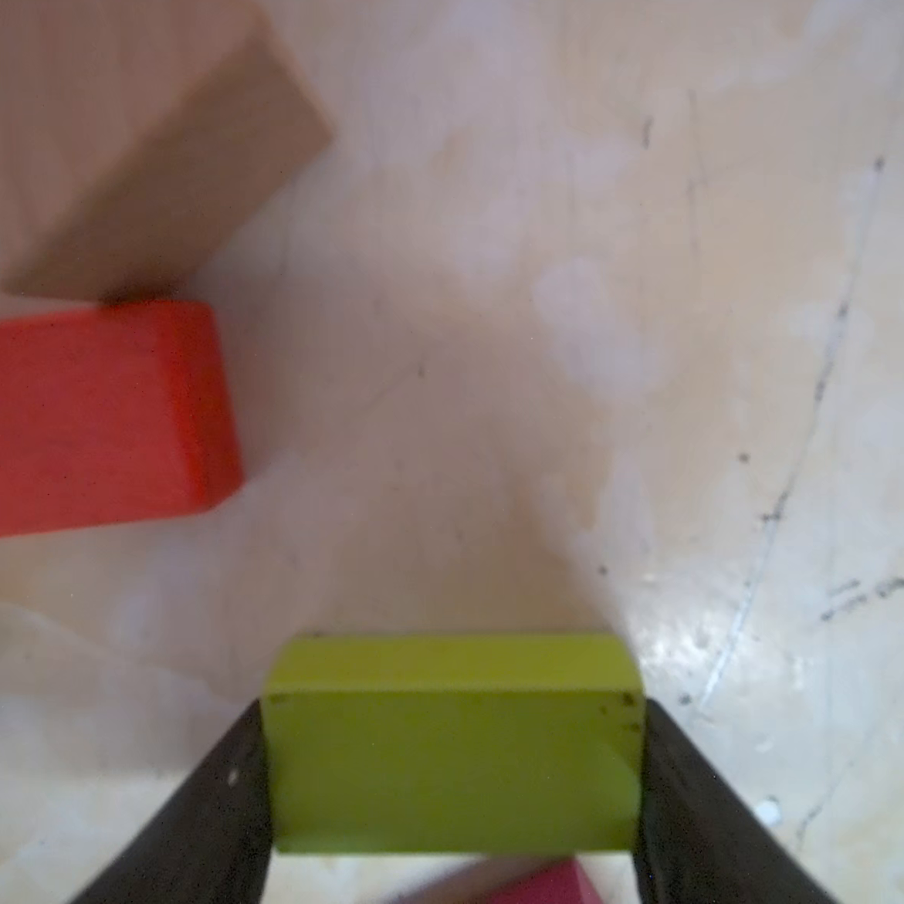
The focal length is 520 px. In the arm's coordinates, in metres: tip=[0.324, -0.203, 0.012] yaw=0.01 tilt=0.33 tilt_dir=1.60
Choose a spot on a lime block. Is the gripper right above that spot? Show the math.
Lime block: at (450, 772)
Where the gripper would land: (451, 730)
Offset right in the image ≈ 0.000 m
Offset up in the image ≈ 0.002 m
Image right, in the arm's axes = (cos(yaw), sin(yaw)) = (cos(0.01), sin(0.01)) = (1.000, 0.010)
Image up, in the arm's axes = (-sin(yaw), cos(yaw)) = (-0.010, 1.000)
Move = offset right × image right + offset up × image up = 0.000 × (1.000, 0.010) + 0.002 × (-0.010, 1.000) = (0.000, 0.002) m
Target = tip + move = (0.324, -0.203) + (0.000, 0.002) = (0.324, -0.201) m
Distance to move = √(0.000² + 0.002²) = 0.002 m
Lined up (within 0.02 m)? 0.002 < 0.02, so yes
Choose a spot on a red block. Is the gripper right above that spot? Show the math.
Red block: at (5, 425)
Where the gripper would land: (451, 730)
Offset right in the image ≈ -0.063 m
Offset up in the image ≈ 0.055 m
Image right, in the arm's axes = (cos(yaw), sin(yaw)) = (cos(0.01), sin(0.01)) = (1.000, 0.010)
Image up, in the arm's axes = (-sin(yaw), cos(yaw)) = (-0.010, 1.000)
Move = offset right × image right + offset up × image up = -0.063 × (1.000, 0.010) + 0.055 × (-0.010, 1.000) = (-0.064, 0.054) m
Target = tip + move = (0.324, -0.203) + (-0.064, 0.054) = (0.260, -0.149) m
Distance to move = √((-0.064)² + 0.054²) = 0.084 m
Lined up (within 0.02 m)? 0.084 ≥ 0.02, so no
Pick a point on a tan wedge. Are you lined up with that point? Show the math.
Tan wedge: at (133, 138)
Where the gripper would land: (451, 730)
Offset right in the image ≈ -0.033 m
Offset up in the image ≈ 0.084 m
Image right, in the arm's axes = (cos(yaw), sin(yaw)) = (cos(0.01), sin(0.01)) = (1.000, 0.010)
Image up, in the arm's axes = (-sin(yaw), cos(yaw)) = (-0.010, 1.000)
Move = offset right × image right + offset up × image up = -0.033 × (1.000, 0.010) + 0.084 × (-0.010, 1.000) = (-0.034, 0.084) m
Target = tip + move = (0.324, -0.203) + (-0.034, 0.084) = (0.290, -0.119) m
Distance to move = √((-0.034)² + 0.084²) = 0.091 m
Lined up (within 0.02 m)? 0.091 ≥ 0.02, so no
